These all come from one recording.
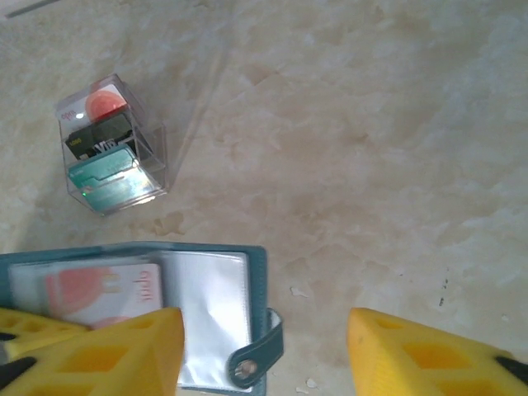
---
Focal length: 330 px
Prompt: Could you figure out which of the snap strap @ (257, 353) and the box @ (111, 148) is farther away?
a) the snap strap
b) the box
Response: b

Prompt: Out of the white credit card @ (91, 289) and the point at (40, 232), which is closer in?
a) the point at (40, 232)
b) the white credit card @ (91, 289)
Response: b

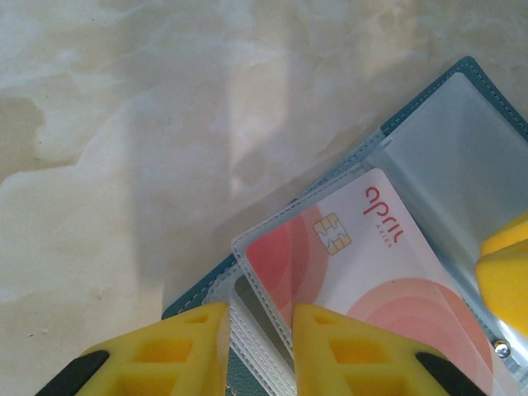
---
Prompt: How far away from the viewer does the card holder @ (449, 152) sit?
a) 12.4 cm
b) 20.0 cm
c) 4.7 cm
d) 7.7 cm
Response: a

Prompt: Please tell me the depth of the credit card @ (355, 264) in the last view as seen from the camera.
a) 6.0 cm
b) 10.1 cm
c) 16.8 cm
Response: b

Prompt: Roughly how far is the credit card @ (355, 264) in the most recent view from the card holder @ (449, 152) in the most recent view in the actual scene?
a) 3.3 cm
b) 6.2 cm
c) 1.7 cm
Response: b

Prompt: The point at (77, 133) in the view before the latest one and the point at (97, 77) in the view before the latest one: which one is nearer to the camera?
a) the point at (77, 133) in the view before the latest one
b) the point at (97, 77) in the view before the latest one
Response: a

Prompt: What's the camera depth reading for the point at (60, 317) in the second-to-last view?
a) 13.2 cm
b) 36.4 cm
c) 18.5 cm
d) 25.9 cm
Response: c

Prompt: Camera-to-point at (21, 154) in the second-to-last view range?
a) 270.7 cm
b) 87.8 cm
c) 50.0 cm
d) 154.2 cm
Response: c

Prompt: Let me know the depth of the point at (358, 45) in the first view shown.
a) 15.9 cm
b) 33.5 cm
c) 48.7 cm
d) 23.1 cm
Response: b

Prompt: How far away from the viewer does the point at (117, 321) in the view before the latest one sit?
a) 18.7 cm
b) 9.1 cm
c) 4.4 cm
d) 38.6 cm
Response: a

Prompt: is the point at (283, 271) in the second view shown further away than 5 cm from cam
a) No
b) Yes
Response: b

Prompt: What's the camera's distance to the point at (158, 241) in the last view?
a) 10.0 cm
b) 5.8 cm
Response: a

